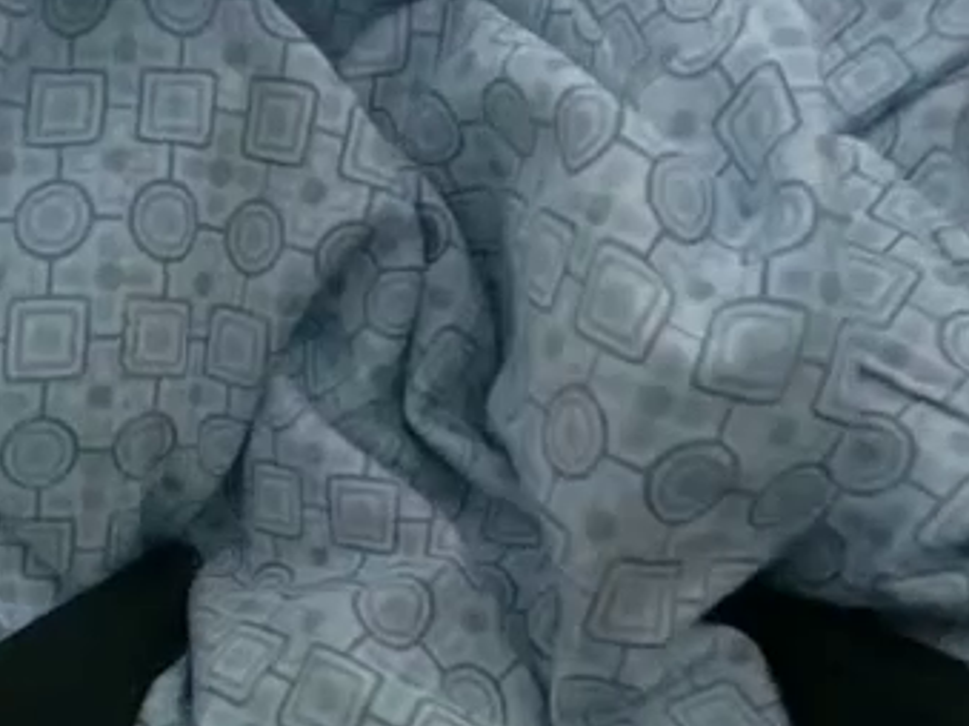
* **distance, fingertips to the pale blue-grey cloth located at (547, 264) (inches):** 1.7
